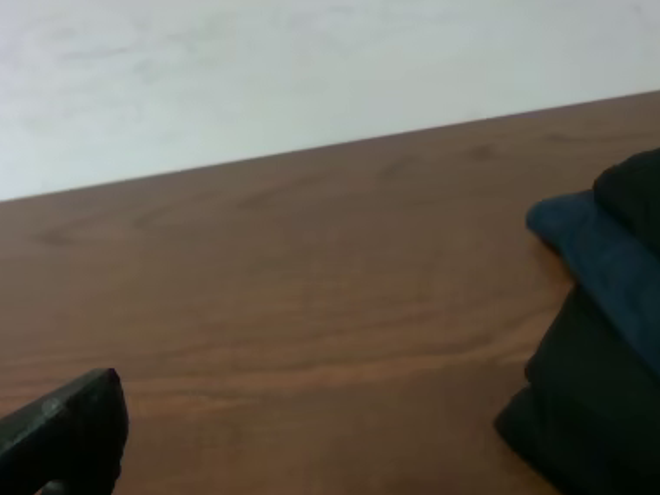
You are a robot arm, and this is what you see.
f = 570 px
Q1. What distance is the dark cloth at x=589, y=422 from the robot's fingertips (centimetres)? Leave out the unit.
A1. 20.2

